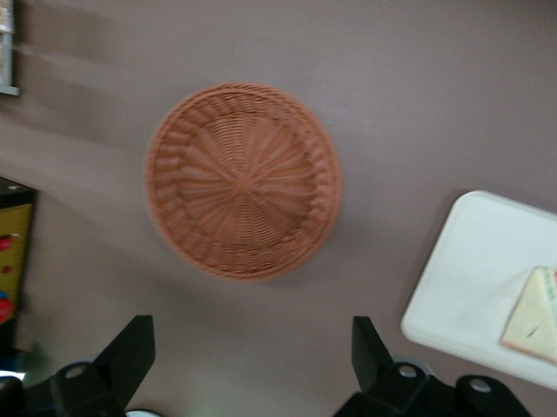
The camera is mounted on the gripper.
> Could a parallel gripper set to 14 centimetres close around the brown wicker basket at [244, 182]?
no
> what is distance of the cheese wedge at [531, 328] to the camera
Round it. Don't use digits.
fifty-four centimetres
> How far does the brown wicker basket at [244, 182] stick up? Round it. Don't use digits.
six centimetres
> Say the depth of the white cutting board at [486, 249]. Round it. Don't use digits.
fifty-three centimetres
